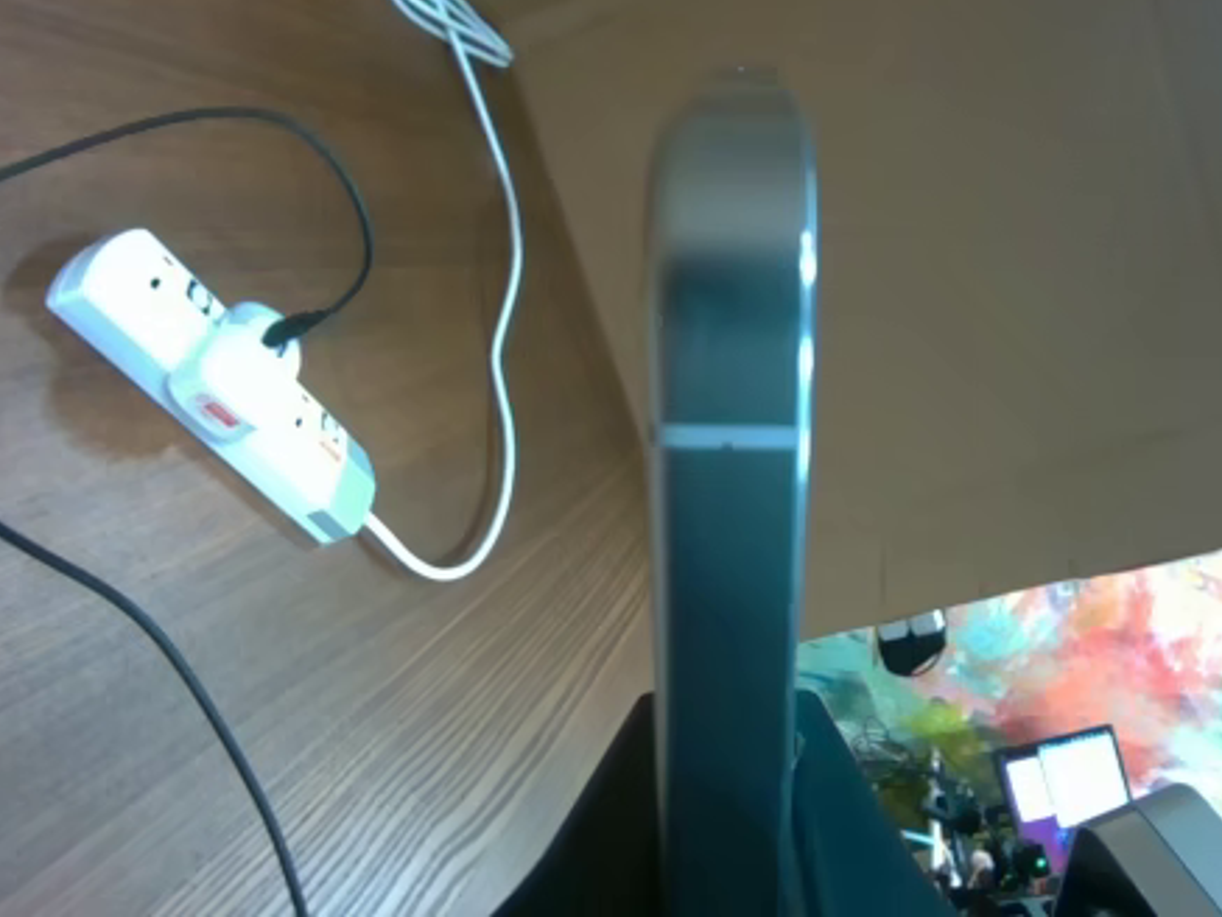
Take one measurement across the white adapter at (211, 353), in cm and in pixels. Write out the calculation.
Actual size ≈ 20.2 cm
Endpoints: (90, 249), (372, 492)
Apparent size = √((372 − 90)² + (492 − 249)²) = 372 px
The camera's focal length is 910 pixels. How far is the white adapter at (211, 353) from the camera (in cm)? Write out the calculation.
Distance from the camera = focal length × actual size ÷ apparent size = 910 × 20.2 ÷ 372 = 49.4 cm
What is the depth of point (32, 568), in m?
0.383
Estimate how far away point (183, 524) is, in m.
0.459
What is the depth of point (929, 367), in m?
0.978
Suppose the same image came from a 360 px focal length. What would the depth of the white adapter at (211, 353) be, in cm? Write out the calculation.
Distance from the camera = focal length × actual size ÷ apparent size = 360 × 20.2 ÷ 372 = 19.5 cm
